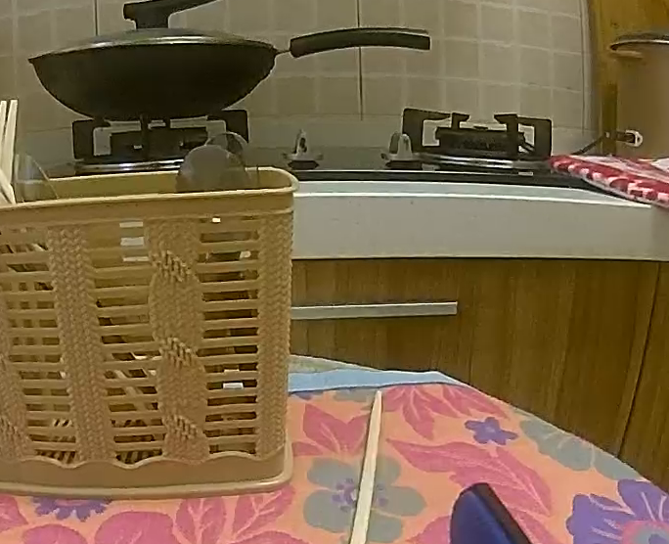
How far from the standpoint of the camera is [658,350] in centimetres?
56.4

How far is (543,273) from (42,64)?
589 mm

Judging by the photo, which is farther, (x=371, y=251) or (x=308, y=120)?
(x=308, y=120)

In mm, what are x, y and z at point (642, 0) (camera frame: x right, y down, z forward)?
(646, -557, 1023)

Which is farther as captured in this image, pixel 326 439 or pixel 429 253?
pixel 429 253

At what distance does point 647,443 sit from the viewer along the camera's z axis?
598 mm

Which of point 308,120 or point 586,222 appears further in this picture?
point 308,120

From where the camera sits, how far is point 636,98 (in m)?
0.869

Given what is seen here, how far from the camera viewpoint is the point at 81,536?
0.230 m

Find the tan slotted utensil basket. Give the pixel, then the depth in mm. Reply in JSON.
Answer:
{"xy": [98, 330], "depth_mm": 238}

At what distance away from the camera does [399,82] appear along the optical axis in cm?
102.9

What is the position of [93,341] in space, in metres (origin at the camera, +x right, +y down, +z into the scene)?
(-0.102, 0.029, 0.240)

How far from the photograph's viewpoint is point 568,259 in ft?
1.684

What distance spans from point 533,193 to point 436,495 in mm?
313

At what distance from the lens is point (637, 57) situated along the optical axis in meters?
0.845

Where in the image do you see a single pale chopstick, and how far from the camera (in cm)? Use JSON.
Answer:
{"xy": [357, 525], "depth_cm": 25.0}

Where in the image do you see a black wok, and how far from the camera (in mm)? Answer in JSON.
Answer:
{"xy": [166, 66], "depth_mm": 610}

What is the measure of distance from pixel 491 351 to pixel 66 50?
53.9 centimetres

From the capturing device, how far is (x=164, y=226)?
231 millimetres

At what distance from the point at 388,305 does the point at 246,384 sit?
24.2 cm
